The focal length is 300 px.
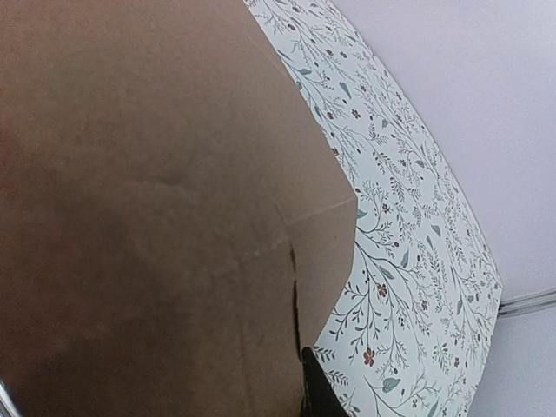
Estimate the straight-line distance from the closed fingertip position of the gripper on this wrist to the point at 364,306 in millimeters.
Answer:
212

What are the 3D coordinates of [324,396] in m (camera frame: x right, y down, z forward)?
(0.011, 0.047, 0.063)

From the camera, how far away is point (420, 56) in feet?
1.61

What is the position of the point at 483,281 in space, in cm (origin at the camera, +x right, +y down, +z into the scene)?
(40.1, 14.6, 47.5)

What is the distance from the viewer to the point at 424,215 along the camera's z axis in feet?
1.34

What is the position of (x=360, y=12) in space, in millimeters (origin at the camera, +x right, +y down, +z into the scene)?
(172, -415, 524)

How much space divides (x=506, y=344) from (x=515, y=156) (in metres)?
0.39

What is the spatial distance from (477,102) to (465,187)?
18.0cm

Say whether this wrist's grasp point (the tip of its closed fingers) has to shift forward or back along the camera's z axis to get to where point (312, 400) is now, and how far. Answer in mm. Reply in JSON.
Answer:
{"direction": "back", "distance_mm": 31}

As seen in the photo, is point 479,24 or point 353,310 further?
point 479,24

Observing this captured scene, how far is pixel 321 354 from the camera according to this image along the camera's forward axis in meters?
0.23

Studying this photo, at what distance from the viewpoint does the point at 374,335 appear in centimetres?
27.5

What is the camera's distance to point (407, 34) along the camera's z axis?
0.48 metres

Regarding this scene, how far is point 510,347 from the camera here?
0.44m

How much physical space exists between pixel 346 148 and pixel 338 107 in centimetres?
6.9

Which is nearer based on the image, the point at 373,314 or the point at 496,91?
the point at 373,314

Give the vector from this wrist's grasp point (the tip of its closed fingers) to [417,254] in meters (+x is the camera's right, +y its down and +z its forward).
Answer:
(0.183, 0.012, 0.271)

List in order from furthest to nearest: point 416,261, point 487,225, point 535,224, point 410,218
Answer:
point 487,225 → point 535,224 → point 410,218 → point 416,261

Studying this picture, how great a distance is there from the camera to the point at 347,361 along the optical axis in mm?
246

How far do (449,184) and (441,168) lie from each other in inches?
1.35

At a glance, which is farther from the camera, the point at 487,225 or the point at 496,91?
the point at 487,225

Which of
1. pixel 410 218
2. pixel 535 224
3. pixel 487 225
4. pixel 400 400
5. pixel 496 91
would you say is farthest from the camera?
pixel 487 225

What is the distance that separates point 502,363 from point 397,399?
367 mm

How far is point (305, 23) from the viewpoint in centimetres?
43.3

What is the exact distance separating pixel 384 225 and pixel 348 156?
9.4 cm

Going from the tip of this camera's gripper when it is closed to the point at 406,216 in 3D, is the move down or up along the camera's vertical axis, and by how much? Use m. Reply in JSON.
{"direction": "up", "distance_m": 0.039}

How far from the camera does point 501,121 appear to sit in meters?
0.43
